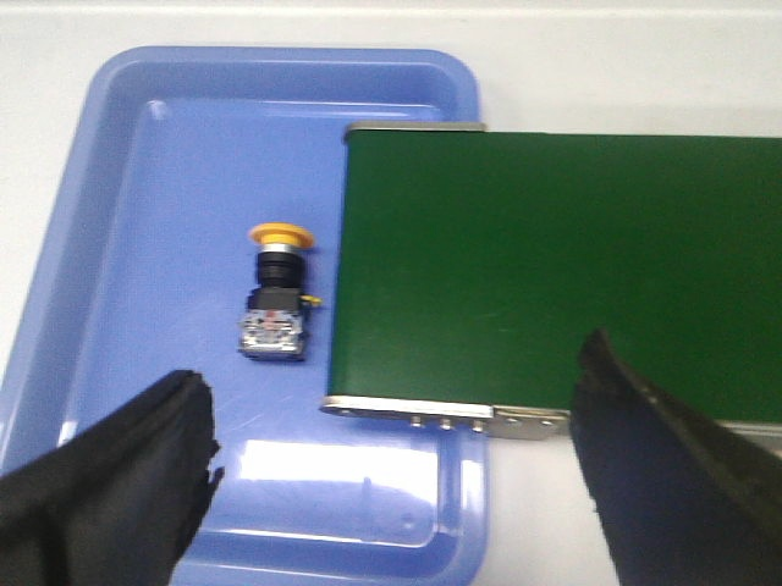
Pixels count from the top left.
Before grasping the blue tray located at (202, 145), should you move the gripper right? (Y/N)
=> N.
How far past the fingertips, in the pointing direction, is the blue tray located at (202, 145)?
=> 12.2in.
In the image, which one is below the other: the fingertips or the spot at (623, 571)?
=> The spot at (623, 571).
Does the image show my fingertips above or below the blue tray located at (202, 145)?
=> Below.
